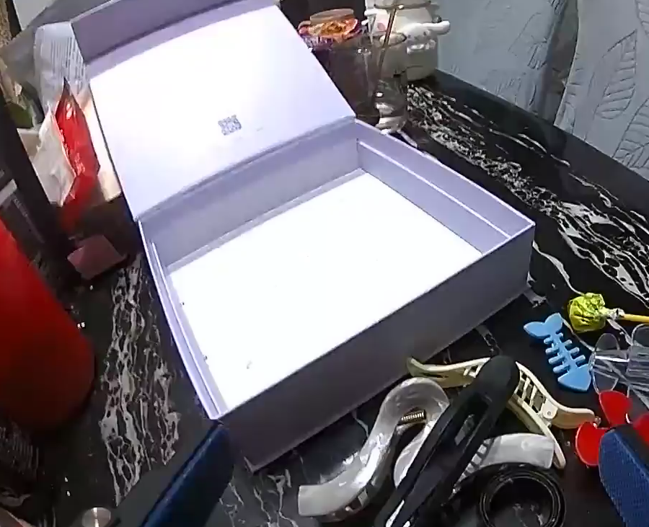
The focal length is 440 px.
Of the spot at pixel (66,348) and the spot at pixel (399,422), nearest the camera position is the spot at pixel (399,422).
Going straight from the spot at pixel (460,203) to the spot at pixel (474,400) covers 16.8cm.
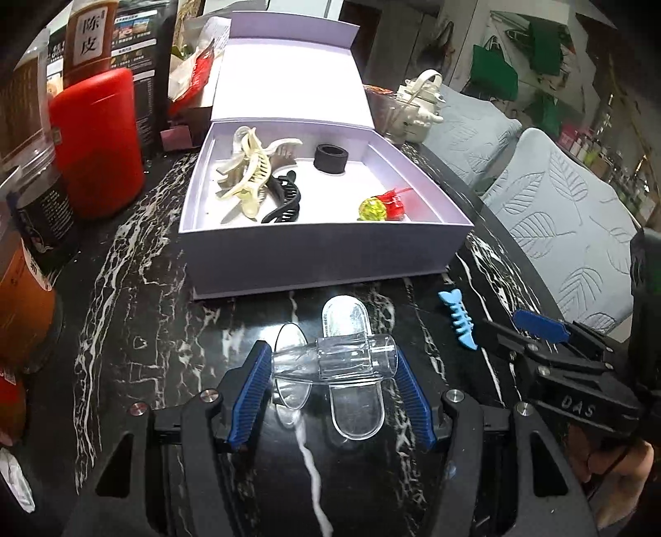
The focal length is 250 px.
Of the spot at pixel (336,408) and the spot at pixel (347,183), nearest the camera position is the spot at pixel (336,408).
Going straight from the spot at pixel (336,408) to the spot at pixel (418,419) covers 4.3cm.
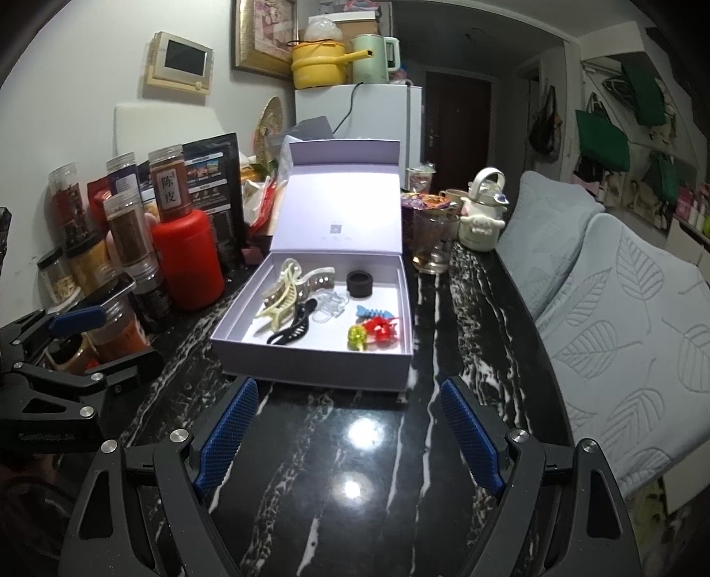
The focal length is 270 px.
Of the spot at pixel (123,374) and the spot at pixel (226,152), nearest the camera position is the spot at pixel (123,374).
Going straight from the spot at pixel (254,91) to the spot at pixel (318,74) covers 25.8cm.
